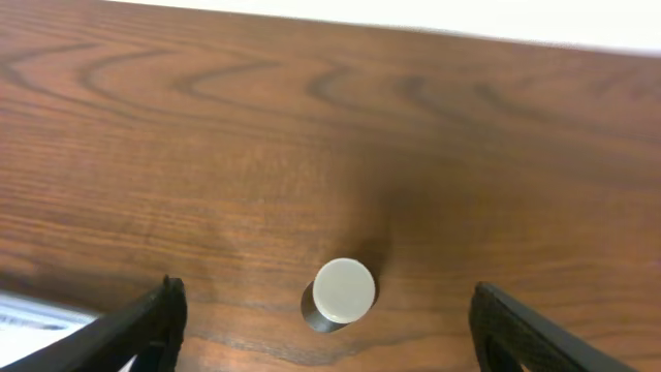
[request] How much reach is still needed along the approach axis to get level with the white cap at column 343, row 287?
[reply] Around 5.3 cm.
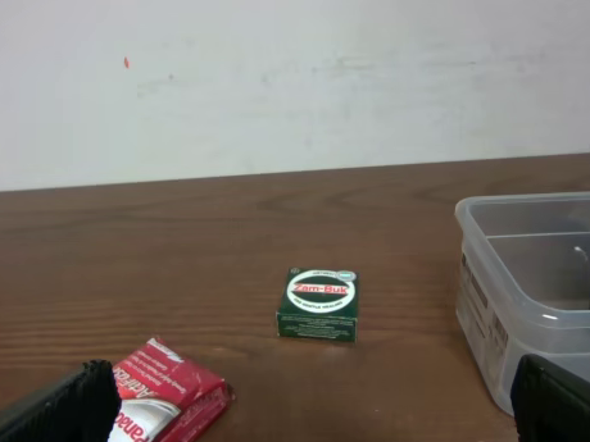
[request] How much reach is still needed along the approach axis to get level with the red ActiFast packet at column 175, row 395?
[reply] Around 10.9 cm.
